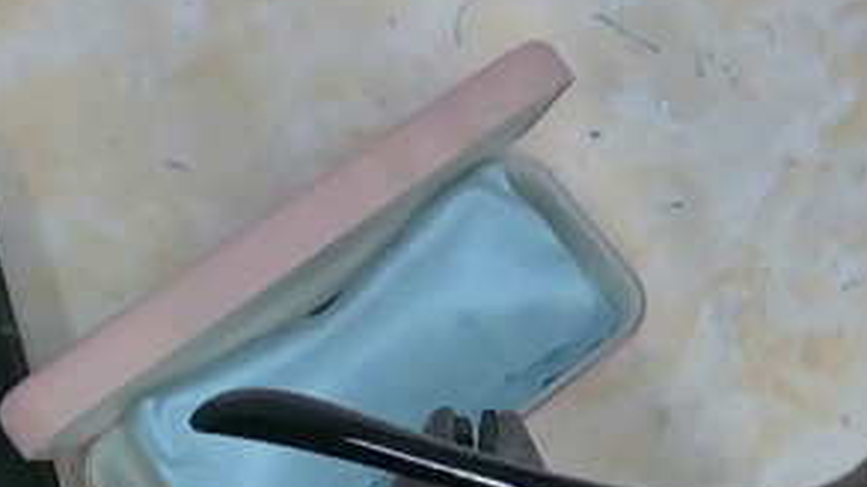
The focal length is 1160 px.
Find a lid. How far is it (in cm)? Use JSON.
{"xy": [215, 304], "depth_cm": 26.3}
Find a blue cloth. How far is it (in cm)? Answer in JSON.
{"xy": [479, 307], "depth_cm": 34.9}
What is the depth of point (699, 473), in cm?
34.7
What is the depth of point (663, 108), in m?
0.38
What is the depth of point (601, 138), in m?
0.38
